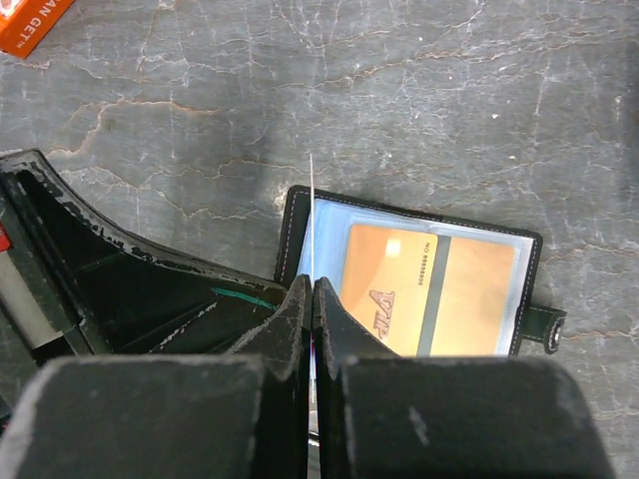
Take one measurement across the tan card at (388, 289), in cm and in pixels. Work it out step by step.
Physical size ≈ 4.7 cm
Opposite edges: (343, 282), (426, 296)
Apparent size = sqrt((426 - 343)^2 + (296 - 282)^2) = 84 px
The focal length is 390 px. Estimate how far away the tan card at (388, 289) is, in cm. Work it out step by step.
Distance from the camera = focal length * physical size / apparent size = 390 * 4.7 / 84 = 21.8 cm
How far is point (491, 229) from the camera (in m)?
0.218
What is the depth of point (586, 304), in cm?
22.4
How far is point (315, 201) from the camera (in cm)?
19.9
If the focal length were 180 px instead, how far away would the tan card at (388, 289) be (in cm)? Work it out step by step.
Distance from the camera = focal length * physical size / apparent size = 180 * 4.7 / 84 = 10.1 cm
